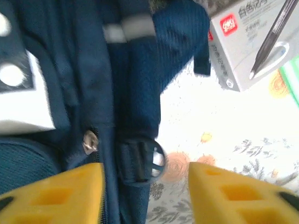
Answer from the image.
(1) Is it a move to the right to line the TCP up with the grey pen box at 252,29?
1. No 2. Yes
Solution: 2
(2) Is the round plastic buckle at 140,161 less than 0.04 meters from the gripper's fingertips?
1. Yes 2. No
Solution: 2
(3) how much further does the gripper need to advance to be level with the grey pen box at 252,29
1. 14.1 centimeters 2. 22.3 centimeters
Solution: 1
